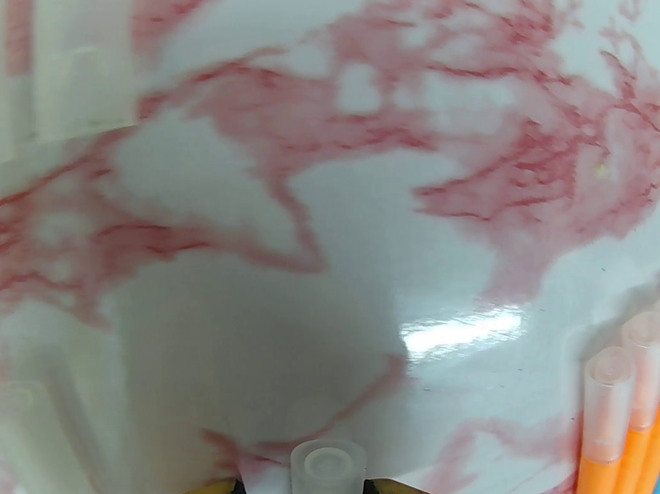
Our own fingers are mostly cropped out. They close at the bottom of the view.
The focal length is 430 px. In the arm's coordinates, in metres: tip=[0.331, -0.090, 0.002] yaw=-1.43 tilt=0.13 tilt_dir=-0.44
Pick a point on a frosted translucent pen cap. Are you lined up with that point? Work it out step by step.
Frosted translucent pen cap: pixel (327, 470)
Spot straight below the gripper: (278, 484)
Offset right in the image ≈ 0.010 m
Offset up in the image ≈ 0.009 m
Image right, in the arm's axes = (cos(yaw), sin(yaw)) = (cos(-1.43), sin(-1.43)) = (0.140, -0.990)
Image up, in the arm's axes = (-sin(yaw), cos(yaw)) = (0.990, 0.140)
Move = offset right · image right + offset up · image up = 0.010 · (0.140, -0.990) + 0.009 · (0.990, 0.140) = (0.010, -0.009) m
Target = tip + move = (0.331, -0.090) + (0.010, -0.009) = (0.341, -0.099) m
Length of the move = √(0.010² + (-0.009)²) = 0.013 m
Lined up (within 0.02 m)? 0.013 < 0.02, so yes
